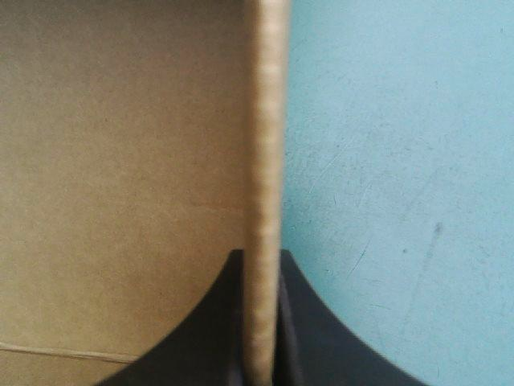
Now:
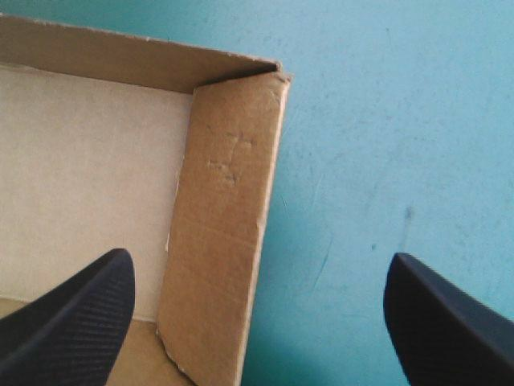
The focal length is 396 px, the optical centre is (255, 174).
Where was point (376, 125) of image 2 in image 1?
[418, 154]
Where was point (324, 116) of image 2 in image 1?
[377, 140]
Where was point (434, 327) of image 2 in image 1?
on the gripper
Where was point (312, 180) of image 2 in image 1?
[360, 188]
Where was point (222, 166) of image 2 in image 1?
moved
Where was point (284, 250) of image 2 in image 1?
[329, 240]
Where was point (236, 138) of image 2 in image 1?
moved
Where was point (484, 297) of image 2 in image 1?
[499, 312]
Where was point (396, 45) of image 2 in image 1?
[442, 95]
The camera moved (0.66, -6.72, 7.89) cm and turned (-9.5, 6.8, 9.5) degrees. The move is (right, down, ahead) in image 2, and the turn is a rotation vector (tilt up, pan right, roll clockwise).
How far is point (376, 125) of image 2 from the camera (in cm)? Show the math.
Same point in image 1: (418, 154)
Lens distortion: small
Without the rotation = (418, 154) rotated by (9.5, -6.8, -9.5) degrees = (358, 67)
Parallax in y = 67 - 125 = -58 px
Pixels from centre = 67 - 174 = -107 px
Depth = (focal length * move down - pixels from centre * move ahead) / parallax = (396 * (-6.72) - (-107) * 7.89) / (-58) = (-2661.12 - (-844.23)) / (-58) = -1816.89 / (-58) = 31.3 cm
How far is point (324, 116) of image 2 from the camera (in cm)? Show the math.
Same point in image 1: (377, 140)
Lens distortion: small
Without the rotation = (377, 140) rotated by (9.5, -6.8, -9.5) degrees = (318, 58)
Parallax in y = 58 - 116 = -58 px
Pixels from centre = 58 - 174 = -116 px
Depth = (focal length * move down - pixels from centre * move ahead) / parallax = (396 * (-6.72) - (-116) * 7.89) / (-58) = (-2661.12 - (-915.24)) / (-58) = -1745.88 / (-58) = 30.1 cm
